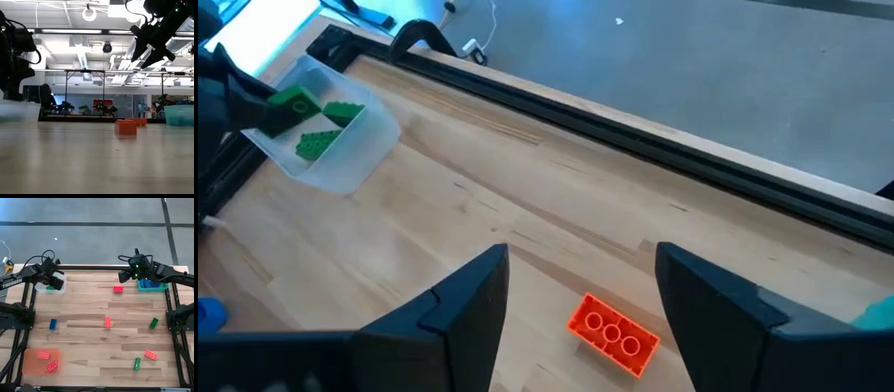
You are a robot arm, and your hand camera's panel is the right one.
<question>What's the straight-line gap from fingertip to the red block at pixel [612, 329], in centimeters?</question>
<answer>Approx. 18.8 centimeters.</answer>
